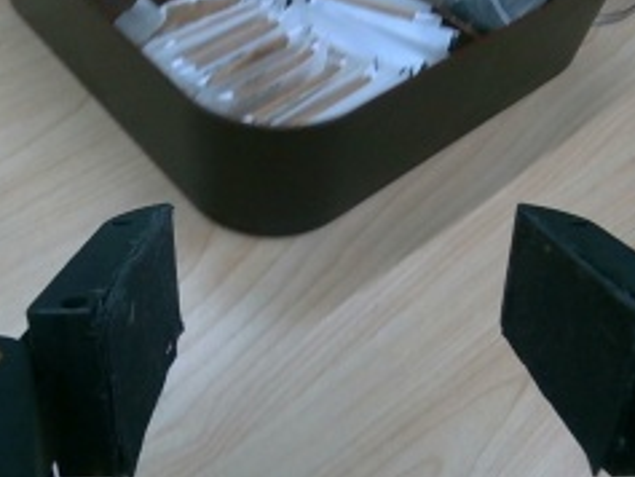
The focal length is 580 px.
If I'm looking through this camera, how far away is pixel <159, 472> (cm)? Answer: Close to 18.5 centimeters.
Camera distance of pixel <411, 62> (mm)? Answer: 240 millimeters, roughly.
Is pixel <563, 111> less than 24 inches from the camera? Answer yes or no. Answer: Yes
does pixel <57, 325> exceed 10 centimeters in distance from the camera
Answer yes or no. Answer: No
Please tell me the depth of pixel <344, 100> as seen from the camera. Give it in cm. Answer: Looks like 22.0 centimeters.
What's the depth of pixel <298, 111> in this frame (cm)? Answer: Close to 21.6 centimeters.
